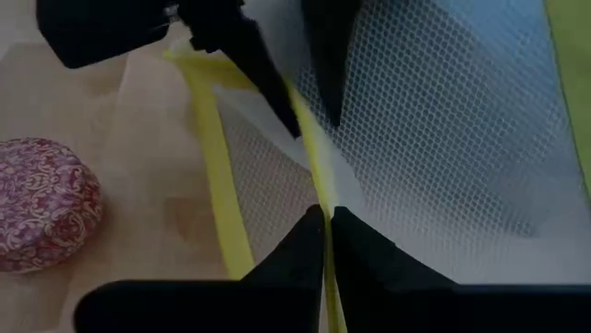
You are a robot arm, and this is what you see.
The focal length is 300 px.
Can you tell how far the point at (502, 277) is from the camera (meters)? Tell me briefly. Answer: The depth of the point at (502, 277) is 0.18 m.
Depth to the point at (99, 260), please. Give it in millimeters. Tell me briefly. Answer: The distance between the lens and the point at (99, 260) is 163 mm.
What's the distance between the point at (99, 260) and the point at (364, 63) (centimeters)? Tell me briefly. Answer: The distance separating the point at (99, 260) and the point at (364, 63) is roughly 18 cm.
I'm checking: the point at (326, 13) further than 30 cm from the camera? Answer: no
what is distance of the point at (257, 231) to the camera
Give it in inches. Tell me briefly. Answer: The range from the camera to the point at (257, 231) is 7 in.
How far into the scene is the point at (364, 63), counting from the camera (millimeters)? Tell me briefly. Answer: The depth of the point at (364, 63) is 159 mm.
